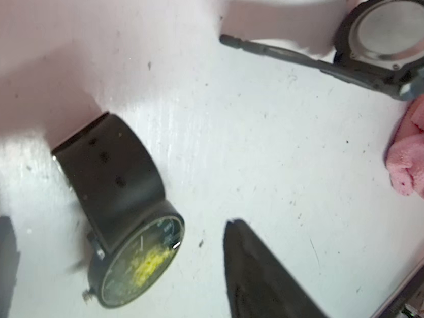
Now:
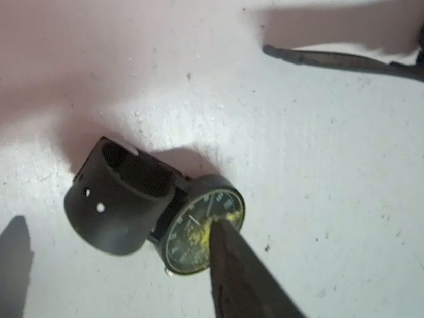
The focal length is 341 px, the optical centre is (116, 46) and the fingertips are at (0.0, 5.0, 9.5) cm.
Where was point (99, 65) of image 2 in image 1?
[54, 45]
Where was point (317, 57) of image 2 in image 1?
[275, 50]
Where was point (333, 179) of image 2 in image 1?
[260, 170]
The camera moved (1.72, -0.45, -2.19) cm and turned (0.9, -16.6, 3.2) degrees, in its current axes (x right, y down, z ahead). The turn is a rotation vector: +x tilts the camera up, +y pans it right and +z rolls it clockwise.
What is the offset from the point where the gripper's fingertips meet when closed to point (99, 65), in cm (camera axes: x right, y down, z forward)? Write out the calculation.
Match in image 1: (54, 45)
Lens distortion: small
Without the rotation = (54, 45) rotated by (-0.9, 16.6, -3.2) degrees = (154, 51)
Disparity in x = 154 - 99 = 55 px
Pixels from centre = 154 - 116 = 38 px
Depth = (focal length * move right - pixels from centre * move ahead) / disparity = (341 * 1.72 - 38 * (-2.19)) / 55 = (586.52 - (-83.22)) / 55 = 669.74 / 55 = 12.2 cm
Right of the camera = (x - centre x) * depth / focal length = (99 - 116) * 12.2 / 341 = -0.6 cm
Down from the camera = (y - centre y) * depth / focal length = (65 - 46) * 12.2 / 341 = 0.7 cm
Offset = (right, down, depth) - fingertips = (-0.6, 0.7, 12.2) - (0.0, 5.0, 9.5) = (-0.6, -4.3, 2.7) cm
Between the fingers? no
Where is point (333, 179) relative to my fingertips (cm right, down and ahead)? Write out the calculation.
Match in image 1: (260, 170)
Lens distortion: small
Without the rotation = (260, 170) rotated by (-0.9, 16.6, -3.2) degrees = (408, 188)
Disparity in x = 408 - 333 = 75 px
Pixels from centre = 408 - 116 = 292 px
Depth = (focal length * move right - pixels from centre * move ahead) / disparity = (341 * 1.72 - 292 * (-2.19)) / 75 = (586.52 - (-639.48)) / 75 = 1226 / 75 = 16.3 cm
Right of the camera ≈ 10.4 cm
Down from the camera ≈ 6.0 cm
Offset = (right, down, depth) - fingertips = (10.4, 6.0, 16.3) - (0.0, 5.0, 9.5) = (10.4, 1.0, 6.8) cm
Between the fingers? no
